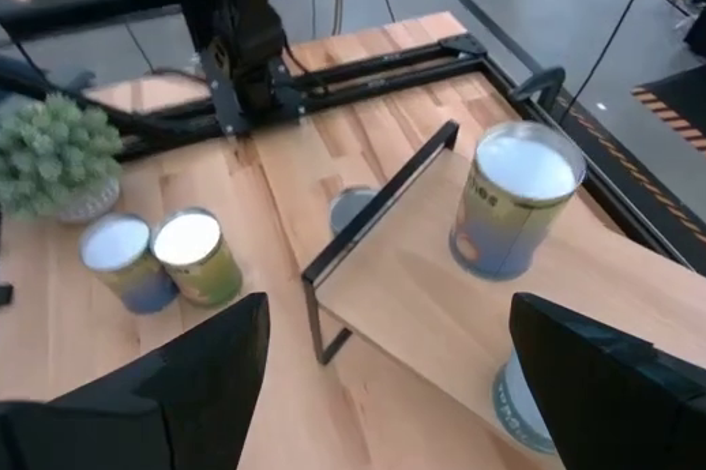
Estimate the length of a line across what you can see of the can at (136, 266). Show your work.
Actual span ≈ 11.2 cm
Opposite edges: (94, 222), (170, 301)
Apparent span = √((170 - 94)² + (301 - 222)²) = 110 px
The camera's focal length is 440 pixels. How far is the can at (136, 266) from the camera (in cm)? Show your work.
Distance from the camera = focal length × actual span / apparent span = 440 × 11.2 / 110 = 44.8 cm
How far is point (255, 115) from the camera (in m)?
0.64
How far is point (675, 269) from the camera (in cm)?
34.6
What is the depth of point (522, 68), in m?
2.13
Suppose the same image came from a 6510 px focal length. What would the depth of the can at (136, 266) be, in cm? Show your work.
Distance from the camera = focal length × actual span / apparent span = 6510 × 11.2 / 110 = 662.8 cm
